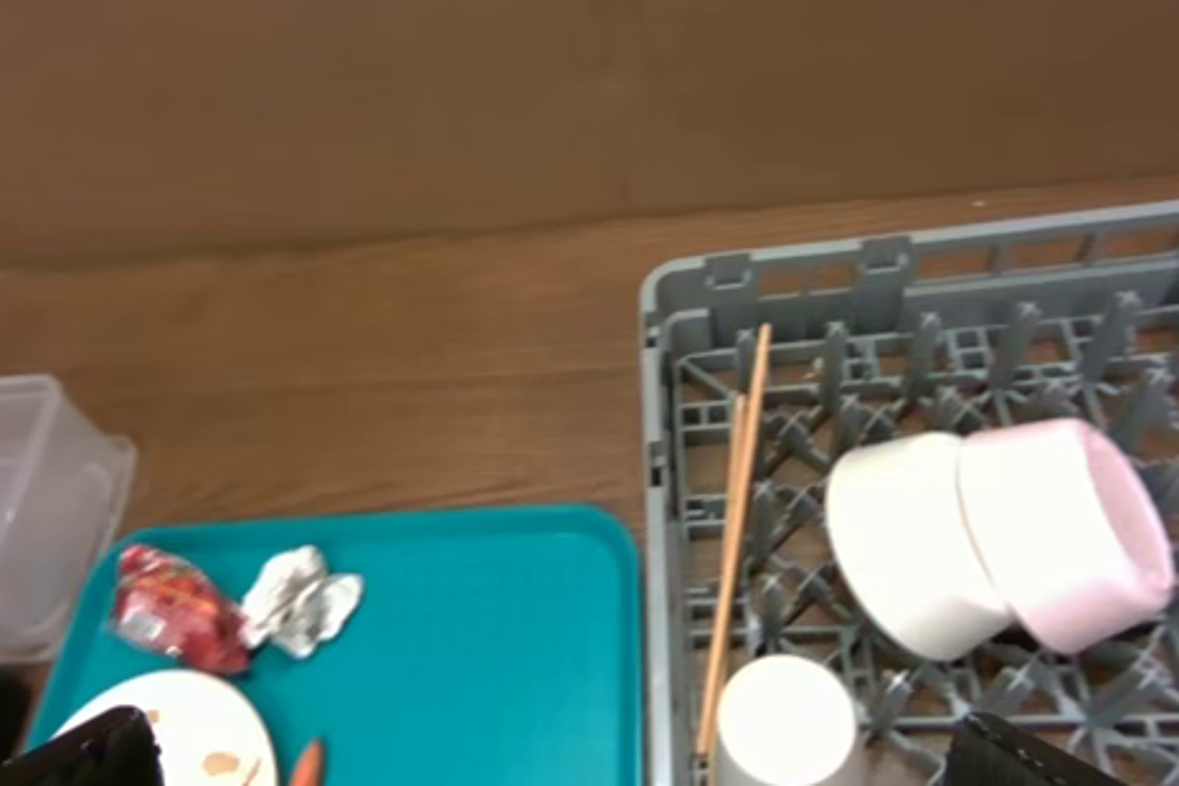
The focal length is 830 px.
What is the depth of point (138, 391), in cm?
72.4
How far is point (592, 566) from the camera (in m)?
0.538
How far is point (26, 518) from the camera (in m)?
0.559
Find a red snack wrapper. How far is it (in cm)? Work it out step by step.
Location: (176, 617)
Edge pixels: (167, 652), (198, 571)
Size in pixels = √((198 − 167)² + (652 − 571)²) = 87 px
Real size ≈ 5.8 cm
Depth = focal length × real size / size in pixels = 830 × 5.8 / 87 = 55.3 cm
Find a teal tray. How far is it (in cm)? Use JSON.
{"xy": [467, 698], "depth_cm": 51.0}
